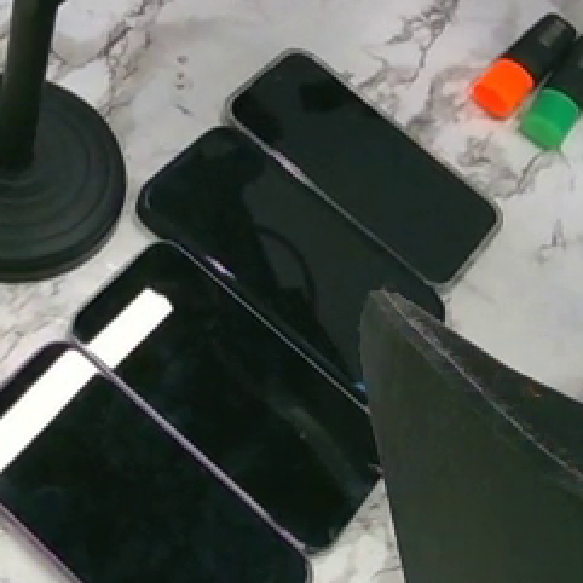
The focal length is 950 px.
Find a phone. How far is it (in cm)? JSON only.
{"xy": [124, 509], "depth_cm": 37.6}
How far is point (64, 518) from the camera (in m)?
0.370
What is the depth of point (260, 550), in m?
0.380
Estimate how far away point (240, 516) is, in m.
0.385
